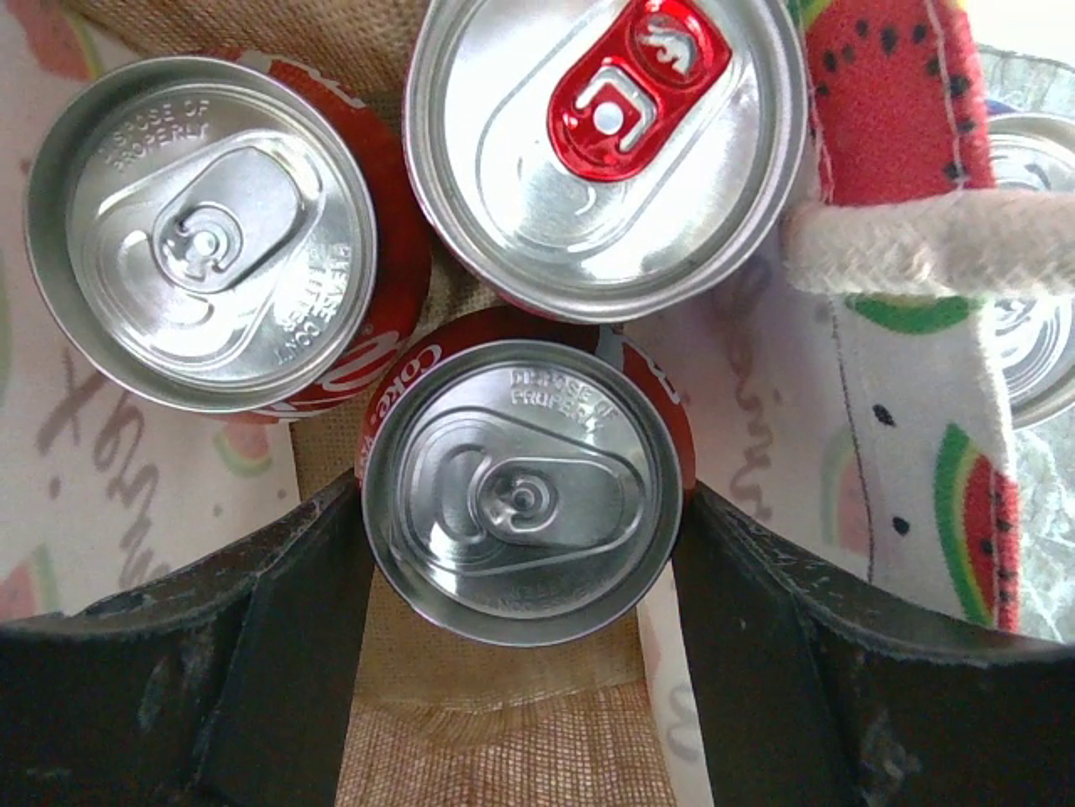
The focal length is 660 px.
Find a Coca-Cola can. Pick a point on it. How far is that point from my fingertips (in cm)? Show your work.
Where the fingertips would meet: pixel (541, 491), depth ≈ 14.9 cm
Coca-Cola can: pixel (524, 463), depth ≈ 11.0 cm
Forward = object depth - fingertip depth = 11.0 - 14.9 = -3.9 cm
Right of the fingertips ≈ -0.3 cm
Down from the fingertips ≈ -1.0 cm
Total distance = sqrt(forward^2 + right^2 + down^2) = sqrt((-3.9)^2 + (-0.3)^2 + (-1.0)^2) = 4.0 cm
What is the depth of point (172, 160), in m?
0.100
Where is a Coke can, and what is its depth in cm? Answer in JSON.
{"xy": [1032, 147], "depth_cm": 10.6}
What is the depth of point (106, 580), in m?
0.133
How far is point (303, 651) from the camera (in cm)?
9.2
